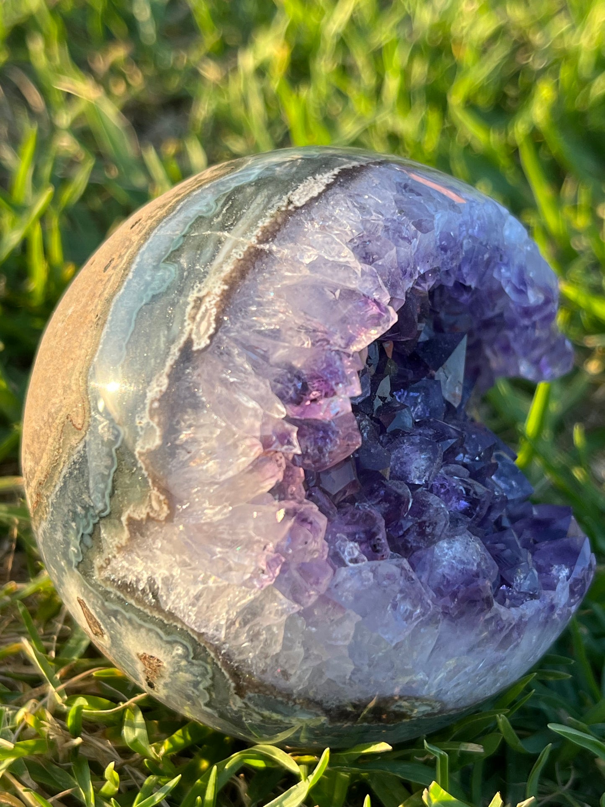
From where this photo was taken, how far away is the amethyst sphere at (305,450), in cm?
17.8 centimeters
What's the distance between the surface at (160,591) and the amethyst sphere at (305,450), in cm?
2.9 centimeters
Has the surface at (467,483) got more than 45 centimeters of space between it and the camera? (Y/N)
N
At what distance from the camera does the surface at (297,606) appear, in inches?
6.9 inches
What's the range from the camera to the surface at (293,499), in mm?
176 millimeters
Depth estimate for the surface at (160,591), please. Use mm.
178 millimeters
